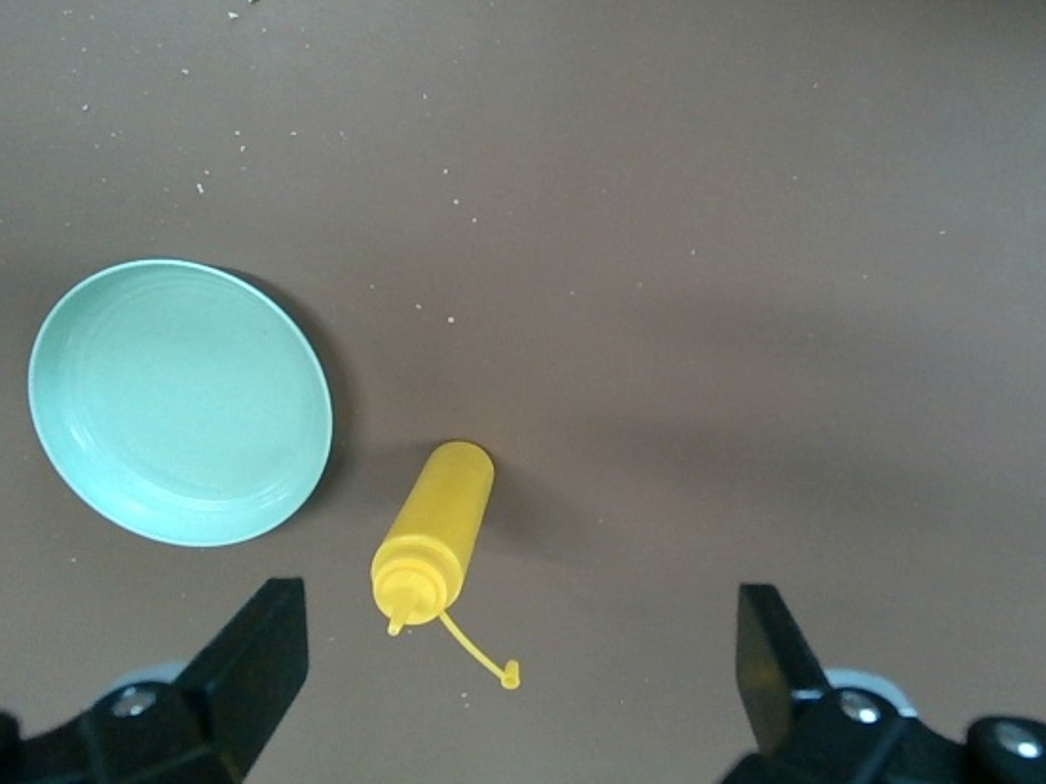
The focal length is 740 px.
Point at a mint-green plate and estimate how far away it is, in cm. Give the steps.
Pixel: (179, 393)
Opposite edges: (70, 292), (291, 513)
Apparent size = √((291 − 70)² + (513 − 292)²) = 313 px
True size ≈ 19.7 cm
Depth = focal length × true size / apparent size = 740 × 19.7 / 313 = 46.6 cm
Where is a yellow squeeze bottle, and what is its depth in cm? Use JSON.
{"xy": [418, 566], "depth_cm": 35.4}
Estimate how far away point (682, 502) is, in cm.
50.8
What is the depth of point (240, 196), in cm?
46.2
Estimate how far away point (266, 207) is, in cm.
46.4
